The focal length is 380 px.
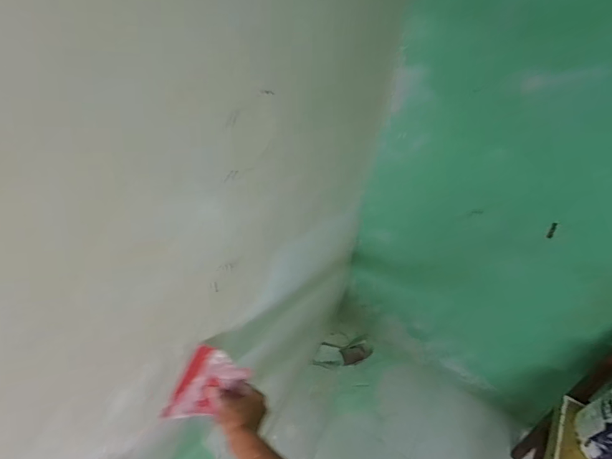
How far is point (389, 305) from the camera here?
148.0 centimetres

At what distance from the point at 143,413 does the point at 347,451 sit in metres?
1.014

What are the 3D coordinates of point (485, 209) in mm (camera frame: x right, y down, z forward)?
(528, -58, 1134)

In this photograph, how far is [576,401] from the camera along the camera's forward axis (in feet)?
3.462

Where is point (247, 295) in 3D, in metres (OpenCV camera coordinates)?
(-0.101, 0.115, 0.668)

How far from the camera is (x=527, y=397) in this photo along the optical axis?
1387mm

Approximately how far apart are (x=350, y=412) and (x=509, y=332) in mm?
626

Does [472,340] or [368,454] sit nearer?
[368,454]

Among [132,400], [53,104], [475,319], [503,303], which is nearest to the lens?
[53,104]

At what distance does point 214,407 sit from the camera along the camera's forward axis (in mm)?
636

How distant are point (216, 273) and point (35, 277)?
242mm

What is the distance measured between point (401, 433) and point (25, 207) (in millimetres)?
1352

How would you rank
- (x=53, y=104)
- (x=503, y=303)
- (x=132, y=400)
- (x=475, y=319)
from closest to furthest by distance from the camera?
(x=53, y=104)
(x=132, y=400)
(x=503, y=303)
(x=475, y=319)

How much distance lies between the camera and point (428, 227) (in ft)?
4.513

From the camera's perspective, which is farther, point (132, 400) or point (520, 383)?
point (520, 383)

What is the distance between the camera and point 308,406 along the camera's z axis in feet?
4.499

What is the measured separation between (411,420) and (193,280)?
1.142 m

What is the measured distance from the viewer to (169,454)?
709 mm

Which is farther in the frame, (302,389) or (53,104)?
(302,389)

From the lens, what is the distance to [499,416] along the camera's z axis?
1.320 m

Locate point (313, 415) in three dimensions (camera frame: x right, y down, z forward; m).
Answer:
(0.026, 0.660, 1.370)

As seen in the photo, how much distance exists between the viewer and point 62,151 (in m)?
0.375

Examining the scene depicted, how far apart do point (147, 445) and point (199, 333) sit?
0.633 feet
